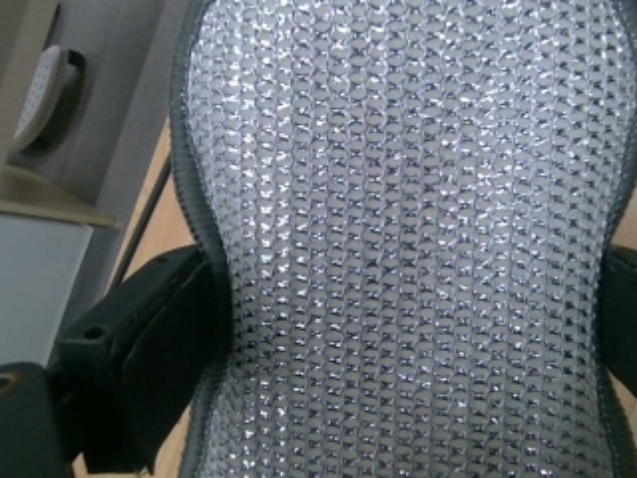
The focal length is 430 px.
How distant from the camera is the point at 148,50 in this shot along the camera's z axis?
1.49 metres

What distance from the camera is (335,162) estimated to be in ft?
0.25

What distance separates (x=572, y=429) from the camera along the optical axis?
0.250 feet

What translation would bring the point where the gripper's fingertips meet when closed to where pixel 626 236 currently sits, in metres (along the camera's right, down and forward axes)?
(0.122, -0.009, 0.073)

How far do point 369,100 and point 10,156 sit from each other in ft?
6.89

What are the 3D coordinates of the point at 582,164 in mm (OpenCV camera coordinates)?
(47, -13, 73)

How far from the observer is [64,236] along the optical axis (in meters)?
1.29

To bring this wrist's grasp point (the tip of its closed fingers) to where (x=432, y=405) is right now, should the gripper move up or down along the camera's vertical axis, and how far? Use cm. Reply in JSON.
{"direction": "down", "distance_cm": 2.3}

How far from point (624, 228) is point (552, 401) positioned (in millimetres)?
150

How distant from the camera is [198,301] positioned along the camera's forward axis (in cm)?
8.0

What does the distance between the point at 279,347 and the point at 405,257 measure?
2.8cm

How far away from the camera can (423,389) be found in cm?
7.8

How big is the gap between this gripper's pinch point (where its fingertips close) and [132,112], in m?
1.58

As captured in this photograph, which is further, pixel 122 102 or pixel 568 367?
pixel 122 102

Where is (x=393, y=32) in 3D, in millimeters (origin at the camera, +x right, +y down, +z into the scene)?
(13, -36, 74)

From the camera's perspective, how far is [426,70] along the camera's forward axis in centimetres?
7.4

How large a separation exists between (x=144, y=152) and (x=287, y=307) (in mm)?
1492

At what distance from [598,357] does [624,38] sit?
0.06 meters

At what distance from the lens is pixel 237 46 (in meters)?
0.08

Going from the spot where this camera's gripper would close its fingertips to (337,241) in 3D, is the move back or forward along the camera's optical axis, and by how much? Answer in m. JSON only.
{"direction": "back", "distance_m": 0.035}

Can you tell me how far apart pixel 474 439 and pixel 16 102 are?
1.45 metres

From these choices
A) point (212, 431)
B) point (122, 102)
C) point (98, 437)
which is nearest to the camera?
point (98, 437)

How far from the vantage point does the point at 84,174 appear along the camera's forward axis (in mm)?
1590

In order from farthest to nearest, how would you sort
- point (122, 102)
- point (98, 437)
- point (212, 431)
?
1. point (122, 102)
2. point (212, 431)
3. point (98, 437)

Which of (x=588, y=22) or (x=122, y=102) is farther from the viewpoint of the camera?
(x=122, y=102)

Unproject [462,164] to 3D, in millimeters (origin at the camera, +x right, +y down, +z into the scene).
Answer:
(26, -13, 75)
